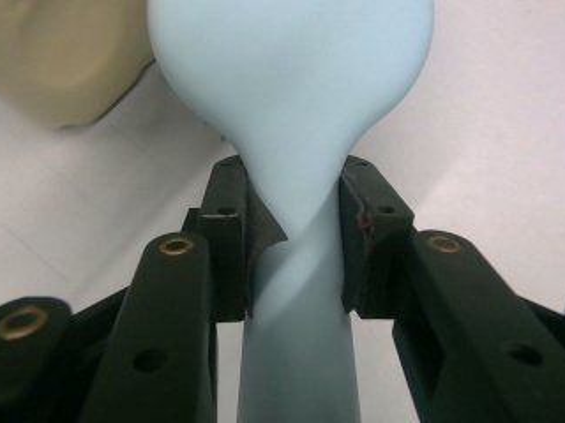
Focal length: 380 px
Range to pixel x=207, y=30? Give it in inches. 3.1 in
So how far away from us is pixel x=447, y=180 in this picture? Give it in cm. 16.8 cm
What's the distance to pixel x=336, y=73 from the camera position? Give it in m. 0.088 m
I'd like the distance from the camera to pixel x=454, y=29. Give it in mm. 183 mm
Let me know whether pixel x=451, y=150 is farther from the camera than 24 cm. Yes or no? no
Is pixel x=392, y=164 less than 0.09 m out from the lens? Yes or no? no
